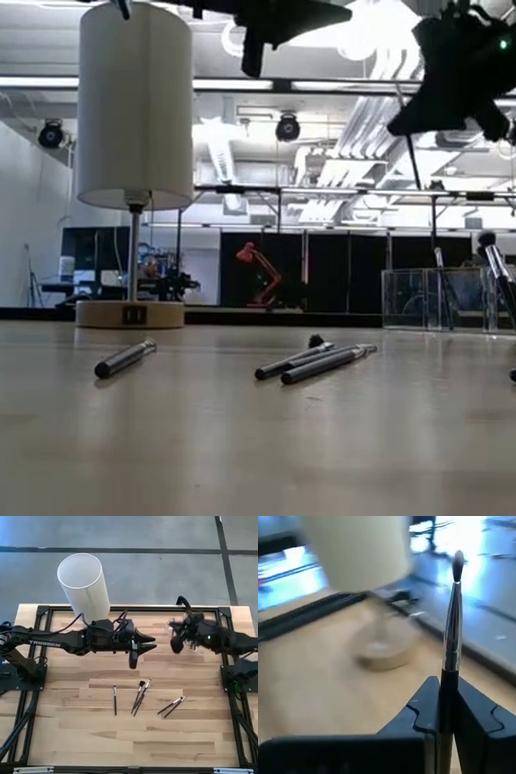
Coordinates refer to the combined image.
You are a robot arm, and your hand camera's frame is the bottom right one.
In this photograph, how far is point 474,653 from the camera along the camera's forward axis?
42.7 cm

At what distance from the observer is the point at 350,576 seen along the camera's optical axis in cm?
34.1

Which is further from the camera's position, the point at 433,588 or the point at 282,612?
the point at 433,588

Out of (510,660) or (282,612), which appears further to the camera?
(510,660)

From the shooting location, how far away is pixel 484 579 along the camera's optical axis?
252.6 centimetres

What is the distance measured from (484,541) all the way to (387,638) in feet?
11.945

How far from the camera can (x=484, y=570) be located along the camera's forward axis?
2693 mm

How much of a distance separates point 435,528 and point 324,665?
11.571 feet

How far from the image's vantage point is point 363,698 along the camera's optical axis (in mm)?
416

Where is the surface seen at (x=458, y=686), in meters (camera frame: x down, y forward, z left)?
(0.016, 0.088, -0.028)

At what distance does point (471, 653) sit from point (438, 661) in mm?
67

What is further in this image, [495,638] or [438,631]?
[495,638]

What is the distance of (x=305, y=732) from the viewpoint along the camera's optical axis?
38.6cm

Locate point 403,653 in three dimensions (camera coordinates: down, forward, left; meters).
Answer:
(0.017, 0.449, -0.034)

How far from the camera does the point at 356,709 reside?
15.76 inches

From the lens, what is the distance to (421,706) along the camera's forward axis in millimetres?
72

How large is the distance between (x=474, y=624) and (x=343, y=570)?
178.4 cm

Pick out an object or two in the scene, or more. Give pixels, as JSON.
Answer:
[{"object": "held brush", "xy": [453, 624]}]
